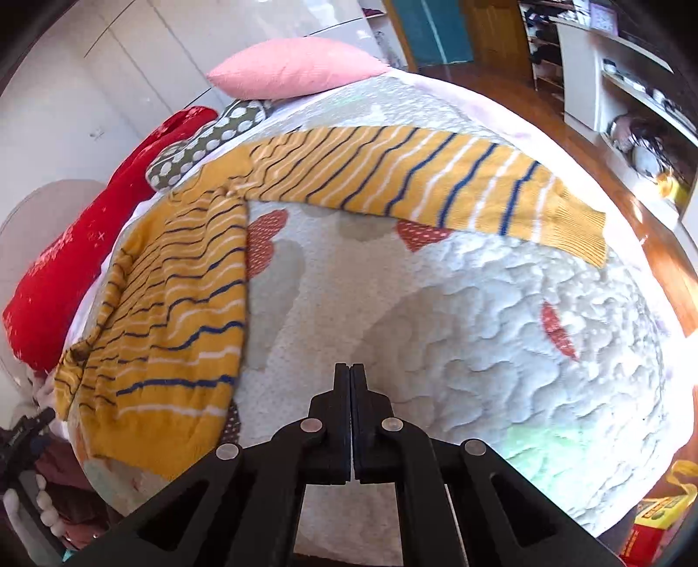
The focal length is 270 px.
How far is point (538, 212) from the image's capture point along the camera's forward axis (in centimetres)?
13.9

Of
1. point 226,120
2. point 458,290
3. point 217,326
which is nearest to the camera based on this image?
point 458,290

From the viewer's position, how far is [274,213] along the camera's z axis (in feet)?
0.871

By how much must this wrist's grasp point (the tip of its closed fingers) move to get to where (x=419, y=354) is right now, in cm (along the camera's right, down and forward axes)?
(3.8, -0.8, 0.5)

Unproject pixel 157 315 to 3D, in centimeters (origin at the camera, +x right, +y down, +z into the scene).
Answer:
(-19.6, 1.6, 23.3)

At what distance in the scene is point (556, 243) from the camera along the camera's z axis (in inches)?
5.06

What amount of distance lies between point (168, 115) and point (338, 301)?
8.345ft

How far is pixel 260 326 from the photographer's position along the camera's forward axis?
19.0cm

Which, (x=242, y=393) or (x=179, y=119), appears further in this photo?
(x=179, y=119)

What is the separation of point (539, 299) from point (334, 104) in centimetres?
48.2

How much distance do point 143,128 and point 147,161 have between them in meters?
1.699

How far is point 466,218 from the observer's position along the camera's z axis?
0.518ft

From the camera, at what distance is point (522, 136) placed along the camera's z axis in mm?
202

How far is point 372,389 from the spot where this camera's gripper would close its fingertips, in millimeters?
18

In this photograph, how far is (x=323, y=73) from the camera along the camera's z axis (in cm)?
44.7

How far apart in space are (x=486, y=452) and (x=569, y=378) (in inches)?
2.94

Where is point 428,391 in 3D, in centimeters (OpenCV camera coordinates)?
(4.2, 4.5, 12.3)

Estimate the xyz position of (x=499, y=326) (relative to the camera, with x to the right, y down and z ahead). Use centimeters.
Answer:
(8.1, 1.4, 12.3)

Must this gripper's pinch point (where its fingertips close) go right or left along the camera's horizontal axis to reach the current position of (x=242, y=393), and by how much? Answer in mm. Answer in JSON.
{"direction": "left", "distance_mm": 68}

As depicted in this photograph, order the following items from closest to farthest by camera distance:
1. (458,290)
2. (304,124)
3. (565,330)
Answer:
(565,330), (458,290), (304,124)

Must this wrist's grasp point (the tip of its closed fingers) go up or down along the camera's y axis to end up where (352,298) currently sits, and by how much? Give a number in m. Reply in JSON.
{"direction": "up", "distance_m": 0.037}

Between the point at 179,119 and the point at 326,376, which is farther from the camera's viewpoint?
the point at 179,119

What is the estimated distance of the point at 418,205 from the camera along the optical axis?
0.179m

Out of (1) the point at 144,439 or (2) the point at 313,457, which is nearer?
(2) the point at 313,457

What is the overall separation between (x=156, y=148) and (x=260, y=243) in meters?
0.989

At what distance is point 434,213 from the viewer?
17.0 cm

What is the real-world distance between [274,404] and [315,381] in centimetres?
3.0
